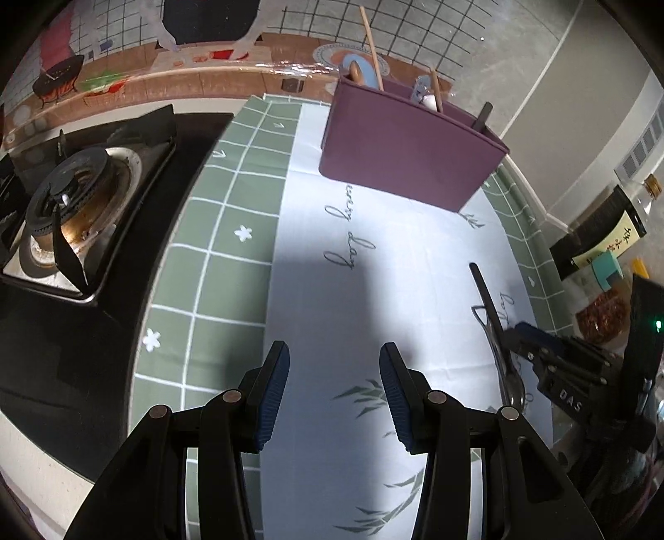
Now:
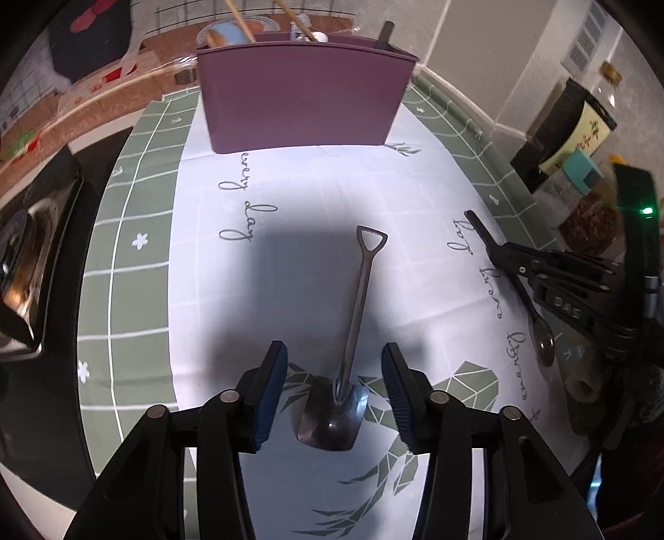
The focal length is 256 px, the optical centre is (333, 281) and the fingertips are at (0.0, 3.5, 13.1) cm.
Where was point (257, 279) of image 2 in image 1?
[354, 305]
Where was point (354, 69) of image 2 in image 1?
[460, 148]
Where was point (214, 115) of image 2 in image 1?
[338, 144]
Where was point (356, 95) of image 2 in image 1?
[453, 169]
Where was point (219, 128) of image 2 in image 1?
[336, 157]
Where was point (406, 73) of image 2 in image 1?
[496, 161]
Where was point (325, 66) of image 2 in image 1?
[436, 135]
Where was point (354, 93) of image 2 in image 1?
[452, 167]
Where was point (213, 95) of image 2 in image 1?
[340, 125]
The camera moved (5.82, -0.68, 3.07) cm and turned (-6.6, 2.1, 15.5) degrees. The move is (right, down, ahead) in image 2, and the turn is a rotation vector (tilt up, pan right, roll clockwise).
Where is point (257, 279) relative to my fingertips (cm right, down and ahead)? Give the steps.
Same point in image 1: (354, 305)
Lens distortion: small
With the camera's turn undone = (354, 305) rotated by (6.6, -2.1, -15.5) degrees = (346, 271)
Parallax in x = 346 − 257 = 89 px
Pixels from centre = 346 − 333 = 13 px
Depth = (focal length × move right − pixels from centre × move ahead) / parallax = (256 × 5.82 − 13 × 3.07) / 89 = (1489.92 − 39.91) / 89 = 1450.01 / 89 = 16.3 cm
Right of the camera ≈ -5.0 cm
Down from the camera ≈ -0.1 cm
From the fingertips = (right, down, depth) − fingertips = (-5.0, -0.1, 16.3) − (0.0, 3.5, 13.1) = (-5.0, -3.6, 3.2) cm
Is that point where the fingertips would close? no
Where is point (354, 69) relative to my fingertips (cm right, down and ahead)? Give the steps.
Same point in image 1: (460, 148)
Lens distortion: too large to triangulate
Estimated depth ≈ 15.4 cm
Right of the camera ≈ 1.7 cm
Down from the camera ≈ -17.1 cm
From the fingertips = (right, down, depth) − fingertips = (1.7, -17.1, 15.4) − (0.0, 3.5, 13.1) = (1.7, -20.6, 2.3) cm
Is that point where the fingertips would close? no
